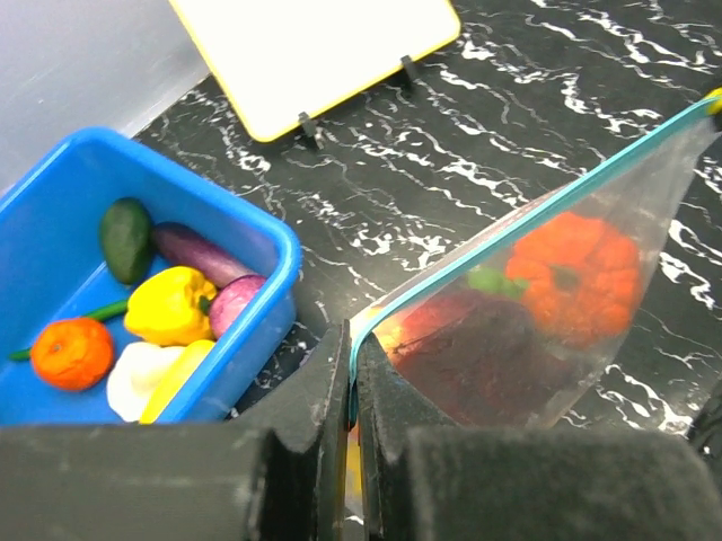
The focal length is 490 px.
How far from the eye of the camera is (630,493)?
0.031 m

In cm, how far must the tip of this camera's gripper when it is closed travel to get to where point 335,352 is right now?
3.3

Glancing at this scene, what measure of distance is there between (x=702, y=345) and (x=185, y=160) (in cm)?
59.8

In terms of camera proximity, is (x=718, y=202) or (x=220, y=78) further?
(x=220, y=78)

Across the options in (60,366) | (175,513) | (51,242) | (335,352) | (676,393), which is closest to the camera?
(175,513)

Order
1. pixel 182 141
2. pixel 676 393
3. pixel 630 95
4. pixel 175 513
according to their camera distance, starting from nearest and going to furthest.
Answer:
1. pixel 175 513
2. pixel 676 393
3. pixel 630 95
4. pixel 182 141

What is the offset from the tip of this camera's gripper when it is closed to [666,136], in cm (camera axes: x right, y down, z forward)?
(13.6, -7.9, 6.4)

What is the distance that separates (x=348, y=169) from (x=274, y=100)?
12.0 cm

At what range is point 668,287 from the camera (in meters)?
0.452

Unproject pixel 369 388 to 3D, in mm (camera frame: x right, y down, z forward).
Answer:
(2, 23, 95)

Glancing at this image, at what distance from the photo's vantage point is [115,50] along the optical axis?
1.984 feet

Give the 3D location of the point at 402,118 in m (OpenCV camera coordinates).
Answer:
(0.050, -0.185, 0.596)

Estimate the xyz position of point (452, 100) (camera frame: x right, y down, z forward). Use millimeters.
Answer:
(113, -208, 597)

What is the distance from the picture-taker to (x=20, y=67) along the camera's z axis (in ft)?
1.770

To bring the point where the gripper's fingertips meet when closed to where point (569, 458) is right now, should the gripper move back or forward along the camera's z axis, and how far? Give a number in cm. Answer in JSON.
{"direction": "back", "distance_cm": 11.7}

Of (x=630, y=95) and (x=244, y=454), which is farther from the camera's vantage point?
(x=630, y=95)

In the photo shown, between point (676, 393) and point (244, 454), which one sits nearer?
point (244, 454)

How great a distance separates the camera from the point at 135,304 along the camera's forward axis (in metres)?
0.467

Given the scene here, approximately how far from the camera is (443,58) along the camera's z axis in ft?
2.078

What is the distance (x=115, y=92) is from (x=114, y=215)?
216mm

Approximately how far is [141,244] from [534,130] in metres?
0.454

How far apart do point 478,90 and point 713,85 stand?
404 millimetres

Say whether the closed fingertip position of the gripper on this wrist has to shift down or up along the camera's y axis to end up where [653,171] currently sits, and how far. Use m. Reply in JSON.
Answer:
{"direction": "up", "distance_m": 0.066}

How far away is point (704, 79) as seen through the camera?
1.813 feet

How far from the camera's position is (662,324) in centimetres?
43.8

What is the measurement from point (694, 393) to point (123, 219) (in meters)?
0.570

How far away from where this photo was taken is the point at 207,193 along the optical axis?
16.81 inches
